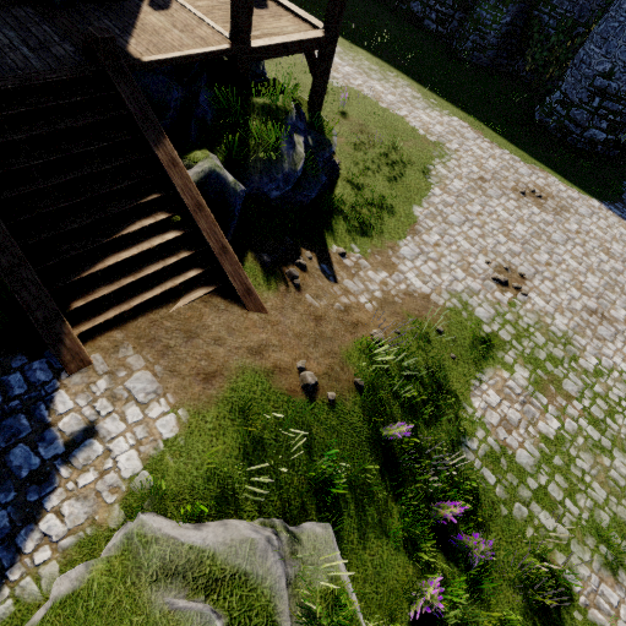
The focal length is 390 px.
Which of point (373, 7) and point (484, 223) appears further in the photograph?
point (373, 7)

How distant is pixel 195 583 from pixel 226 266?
4.87 meters

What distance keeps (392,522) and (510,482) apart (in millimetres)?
2956

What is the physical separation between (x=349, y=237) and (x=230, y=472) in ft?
25.5

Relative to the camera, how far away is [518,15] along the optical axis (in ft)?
70.8

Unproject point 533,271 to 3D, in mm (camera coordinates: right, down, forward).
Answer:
(7026, -1335, 12635)

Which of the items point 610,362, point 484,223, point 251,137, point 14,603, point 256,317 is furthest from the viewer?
point 484,223

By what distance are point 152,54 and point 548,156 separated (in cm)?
1755

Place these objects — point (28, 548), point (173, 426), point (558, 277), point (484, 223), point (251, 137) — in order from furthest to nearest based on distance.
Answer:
1. point (484, 223)
2. point (558, 277)
3. point (251, 137)
4. point (173, 426)
5. point (28, 548)

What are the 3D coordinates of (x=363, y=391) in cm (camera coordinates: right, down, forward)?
(102, 161, 810)

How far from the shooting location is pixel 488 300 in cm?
1141

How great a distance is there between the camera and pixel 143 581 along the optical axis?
4.34 meters

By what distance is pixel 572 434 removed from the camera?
31.0ft

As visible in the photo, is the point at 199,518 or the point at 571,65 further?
the point at 571,65

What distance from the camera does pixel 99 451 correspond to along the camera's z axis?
17.4ft

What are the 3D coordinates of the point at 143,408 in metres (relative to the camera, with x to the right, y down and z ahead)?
(-2.51, 1.41, 5.79)

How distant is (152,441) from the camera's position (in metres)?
5.52

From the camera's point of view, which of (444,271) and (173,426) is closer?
(173,426)

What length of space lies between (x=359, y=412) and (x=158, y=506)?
13.2ft

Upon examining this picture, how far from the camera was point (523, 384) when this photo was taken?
9.94m

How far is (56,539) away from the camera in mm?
4660

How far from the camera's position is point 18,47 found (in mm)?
6719

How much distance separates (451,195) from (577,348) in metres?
6.50
